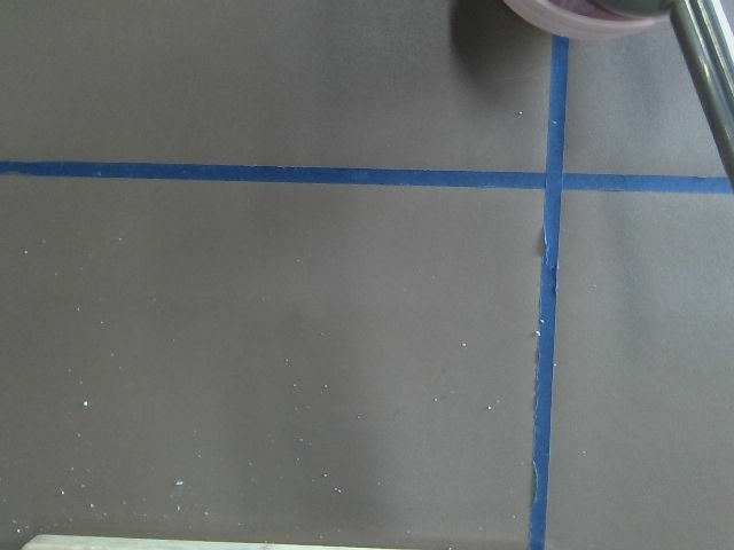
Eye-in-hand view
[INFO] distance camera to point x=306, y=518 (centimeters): 34.5
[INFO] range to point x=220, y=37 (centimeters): 33.5
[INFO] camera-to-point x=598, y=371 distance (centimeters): 33.3
